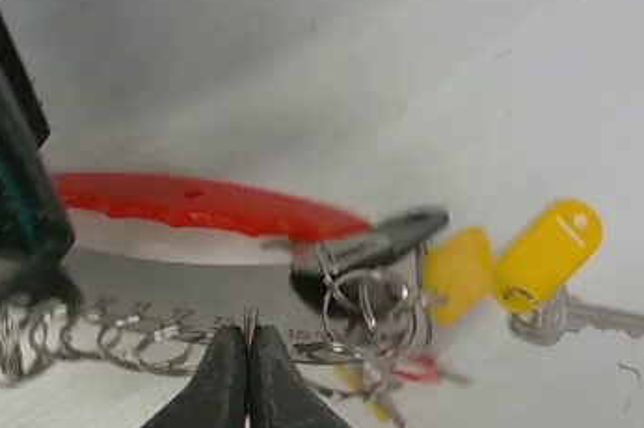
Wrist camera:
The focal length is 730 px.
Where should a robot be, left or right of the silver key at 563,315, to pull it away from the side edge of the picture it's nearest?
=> Left.
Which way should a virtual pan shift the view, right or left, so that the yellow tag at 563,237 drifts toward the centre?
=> Right.
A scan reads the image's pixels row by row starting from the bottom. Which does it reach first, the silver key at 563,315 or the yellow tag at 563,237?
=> The silver key.
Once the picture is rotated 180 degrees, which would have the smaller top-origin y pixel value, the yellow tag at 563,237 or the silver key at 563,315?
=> The silver key.
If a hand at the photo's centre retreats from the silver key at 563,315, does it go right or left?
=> Left.
